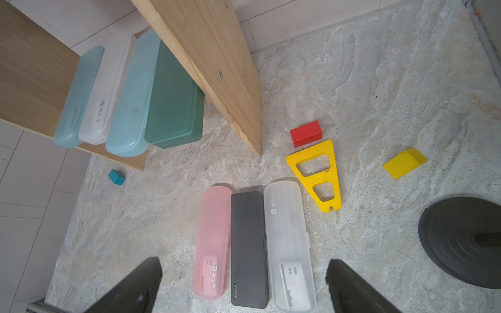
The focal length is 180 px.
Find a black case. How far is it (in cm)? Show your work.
Position in the image: (249, 262)
Endpoints: (231, 250), (265, 250)
Span in the image = 265 - 231 = 34 px
True span: about 7.0 cm
Distance = focal length * true span / span in the image = 180 * 7.0 / 34 = 37.1 cm
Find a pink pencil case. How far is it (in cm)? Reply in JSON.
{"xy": [213, 239], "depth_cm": 39.3}
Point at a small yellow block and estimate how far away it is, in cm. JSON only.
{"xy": [411, 158], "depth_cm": 28.5}
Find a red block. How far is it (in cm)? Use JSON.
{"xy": [305, 134], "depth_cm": 36.5}
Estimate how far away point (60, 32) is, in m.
0.511
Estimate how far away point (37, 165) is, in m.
0.632
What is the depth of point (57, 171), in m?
0.678
